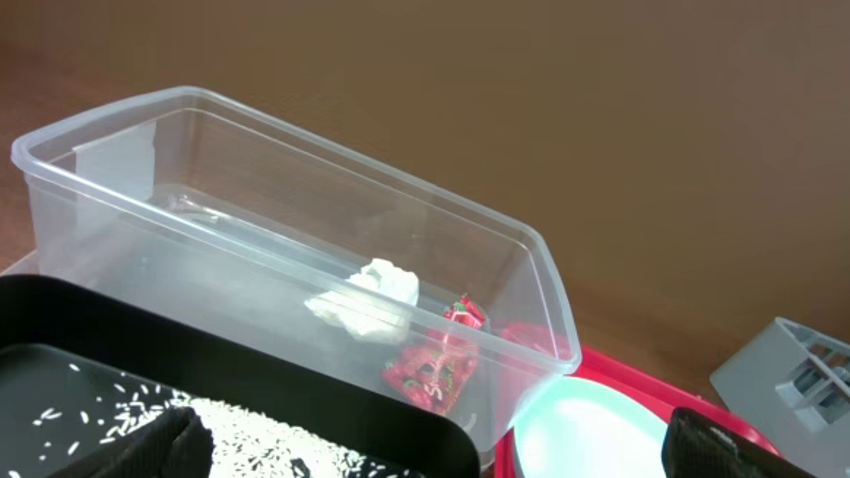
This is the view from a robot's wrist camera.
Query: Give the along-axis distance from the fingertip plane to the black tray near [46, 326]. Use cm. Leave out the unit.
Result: 14.2
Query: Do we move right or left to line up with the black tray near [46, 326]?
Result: left
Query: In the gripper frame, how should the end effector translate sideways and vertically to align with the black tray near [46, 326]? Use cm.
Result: 21.2 left; 7.0 down
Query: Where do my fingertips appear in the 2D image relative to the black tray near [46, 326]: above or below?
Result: below
